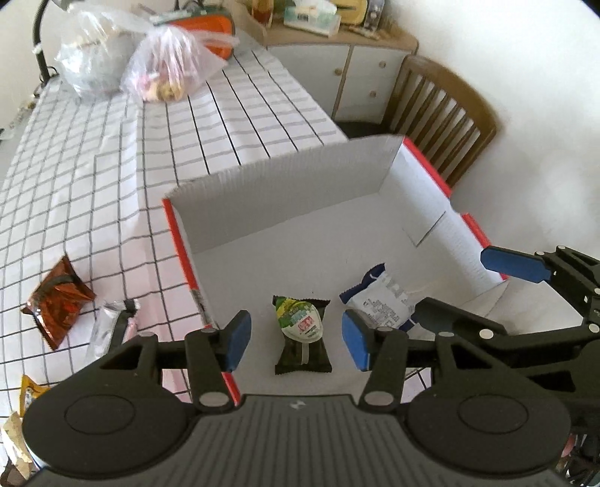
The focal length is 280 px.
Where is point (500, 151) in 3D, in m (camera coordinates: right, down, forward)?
(0.650, -0.319, 0.687)

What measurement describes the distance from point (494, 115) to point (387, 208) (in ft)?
2.22

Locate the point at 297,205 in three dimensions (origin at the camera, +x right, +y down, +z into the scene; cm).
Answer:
(0.0, -5.4, 33.2)

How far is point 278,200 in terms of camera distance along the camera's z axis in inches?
12.09

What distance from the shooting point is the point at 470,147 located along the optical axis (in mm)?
717

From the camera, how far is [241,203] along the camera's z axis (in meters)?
0.28

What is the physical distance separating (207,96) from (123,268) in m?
0.37

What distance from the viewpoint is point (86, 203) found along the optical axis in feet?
1.07

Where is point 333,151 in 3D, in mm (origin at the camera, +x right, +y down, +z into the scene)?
(37, -104, 280)

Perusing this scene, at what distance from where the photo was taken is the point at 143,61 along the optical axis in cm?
38.5

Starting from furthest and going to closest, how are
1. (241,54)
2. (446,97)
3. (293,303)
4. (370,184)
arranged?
(446,97), (241,54), (370,184), (293,303)

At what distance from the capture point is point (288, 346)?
25.5cm

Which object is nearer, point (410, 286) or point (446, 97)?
point (410, 286)

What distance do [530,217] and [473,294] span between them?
67.7 centimetres

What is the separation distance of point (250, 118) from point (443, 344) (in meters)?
0.47

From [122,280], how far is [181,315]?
0.290ft

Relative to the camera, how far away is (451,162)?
32.20 inches

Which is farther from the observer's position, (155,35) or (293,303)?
(155,35)

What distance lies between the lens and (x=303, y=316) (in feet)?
0.80

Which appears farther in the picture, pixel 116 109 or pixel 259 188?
pixel 116 109

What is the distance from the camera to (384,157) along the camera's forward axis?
1.062 ft

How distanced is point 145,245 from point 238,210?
131 millimetres

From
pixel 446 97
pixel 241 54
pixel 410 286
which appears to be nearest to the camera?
pixel 410 286
